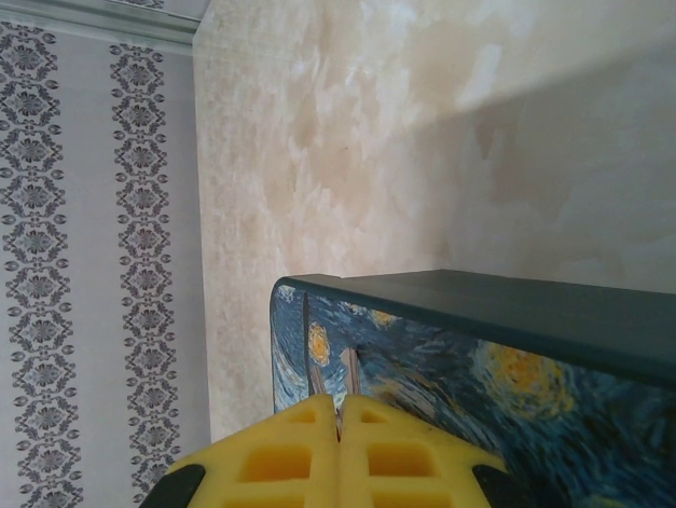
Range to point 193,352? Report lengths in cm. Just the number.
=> 65.7
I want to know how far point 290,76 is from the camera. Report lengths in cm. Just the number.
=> 31.2
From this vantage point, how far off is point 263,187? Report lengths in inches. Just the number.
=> 14.7
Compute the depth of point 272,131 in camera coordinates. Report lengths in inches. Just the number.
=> 13.7
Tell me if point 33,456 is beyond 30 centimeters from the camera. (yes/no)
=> yes
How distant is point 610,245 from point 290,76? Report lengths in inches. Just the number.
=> 10.0
